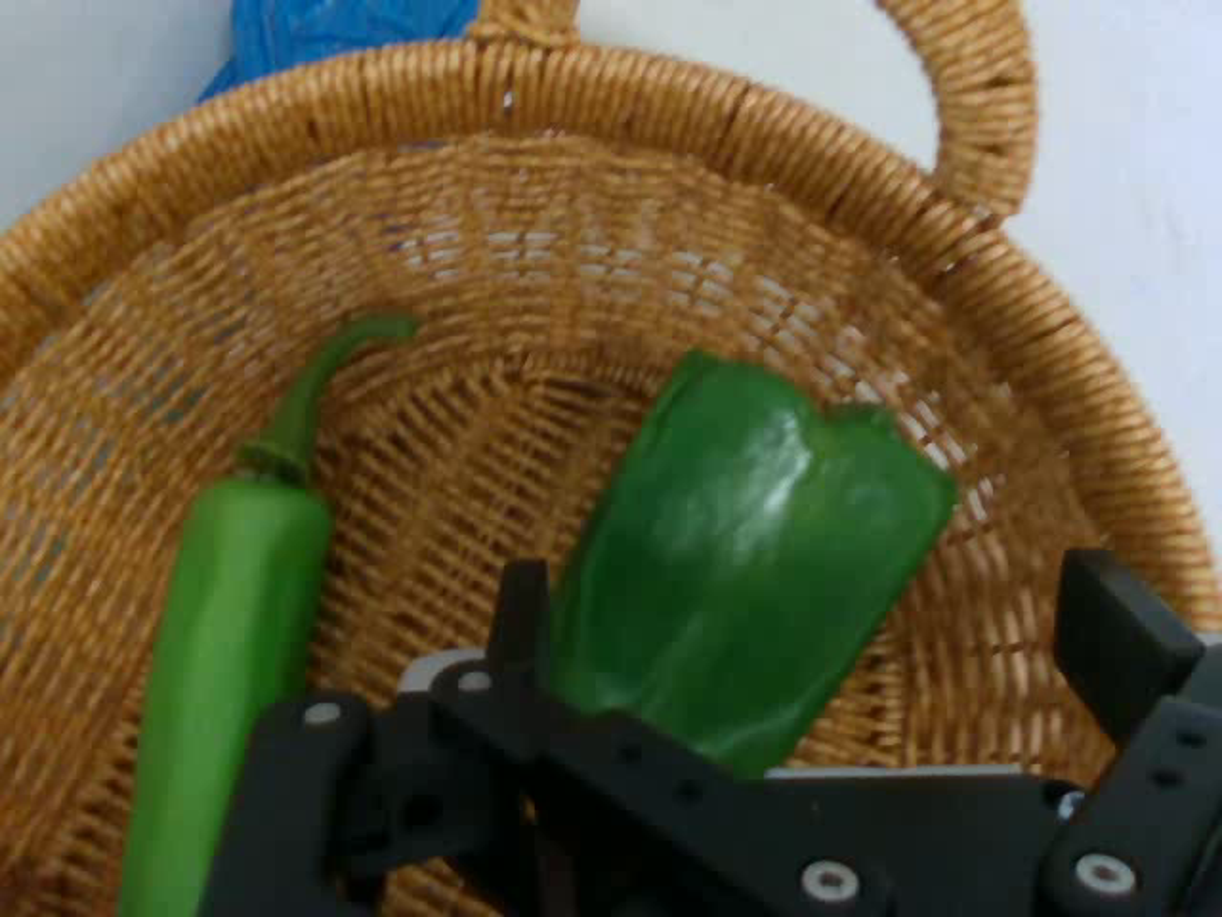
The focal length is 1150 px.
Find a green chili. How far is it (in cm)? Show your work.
Position in the image: (230, 631)
Edges: (170, 586), (312, 632)
Size in pixels = sqrt((312 - 170)^2 + (632 - 586)^2) = 149 px
Real size ≈ 3.1 cm
Distance = focal length * real size / size in pixels = 1150 * 3.1 / 149 = 23.9 cm
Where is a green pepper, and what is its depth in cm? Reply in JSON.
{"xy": [755, 554], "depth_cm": 20.9}
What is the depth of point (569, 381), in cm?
27.4
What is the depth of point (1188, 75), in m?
0.297
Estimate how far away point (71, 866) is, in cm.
26.1
